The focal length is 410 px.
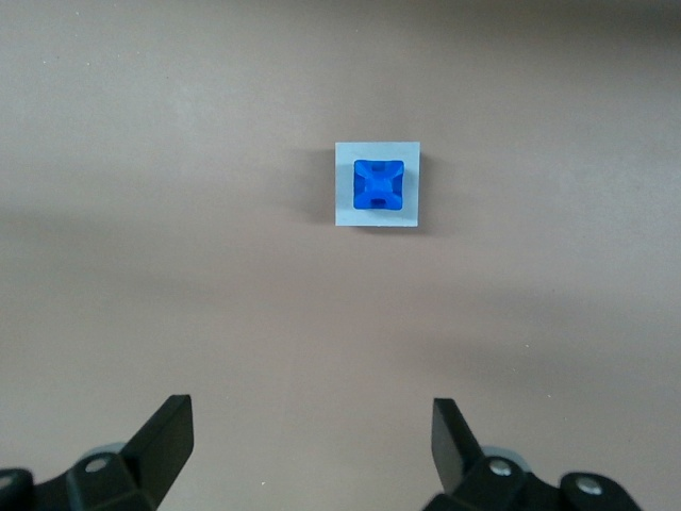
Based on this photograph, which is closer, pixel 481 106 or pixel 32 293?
pixel 481 106

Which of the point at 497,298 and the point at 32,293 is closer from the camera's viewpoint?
the point at 497,298

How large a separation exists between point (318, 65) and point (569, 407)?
560mm

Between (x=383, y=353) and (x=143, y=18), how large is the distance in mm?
529

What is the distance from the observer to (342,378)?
0.568m

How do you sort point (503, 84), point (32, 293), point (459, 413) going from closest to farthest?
point (459, 413)
point (503, 84)
point (32, 293)

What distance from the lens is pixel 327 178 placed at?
1.724 feet

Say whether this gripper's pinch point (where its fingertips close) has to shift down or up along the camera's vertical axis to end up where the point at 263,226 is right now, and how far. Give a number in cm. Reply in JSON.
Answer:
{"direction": "up", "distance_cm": 9.3}

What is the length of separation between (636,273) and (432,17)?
410 mm

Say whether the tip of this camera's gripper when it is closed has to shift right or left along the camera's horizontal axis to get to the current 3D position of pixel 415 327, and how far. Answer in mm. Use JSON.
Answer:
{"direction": "right", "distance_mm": 104}

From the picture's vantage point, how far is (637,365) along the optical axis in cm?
54.1

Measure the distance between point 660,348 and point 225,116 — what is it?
643mm

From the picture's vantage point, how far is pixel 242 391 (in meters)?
0.580

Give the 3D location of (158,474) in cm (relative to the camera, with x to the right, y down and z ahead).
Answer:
(-5.3, 6.1, 11.4)

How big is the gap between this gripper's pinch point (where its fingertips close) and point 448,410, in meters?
0.050

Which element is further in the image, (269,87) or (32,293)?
(32,293)

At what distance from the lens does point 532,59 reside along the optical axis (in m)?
0.488

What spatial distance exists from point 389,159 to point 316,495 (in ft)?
1.620

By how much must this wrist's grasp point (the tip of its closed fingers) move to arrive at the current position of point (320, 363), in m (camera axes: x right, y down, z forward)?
(-0.024, 0.095, 0.412)

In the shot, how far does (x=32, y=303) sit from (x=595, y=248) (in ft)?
2.527

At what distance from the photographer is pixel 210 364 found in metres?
0.577

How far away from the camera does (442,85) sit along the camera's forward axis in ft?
1.637

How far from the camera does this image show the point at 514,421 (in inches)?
22.19

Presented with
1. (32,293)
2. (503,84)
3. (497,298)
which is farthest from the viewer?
(32,293)

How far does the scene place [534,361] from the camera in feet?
1.799

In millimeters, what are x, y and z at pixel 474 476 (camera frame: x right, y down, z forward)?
(32, 55, 102)

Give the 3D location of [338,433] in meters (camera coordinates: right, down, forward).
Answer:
(-0.009, 0.253, 0.583)
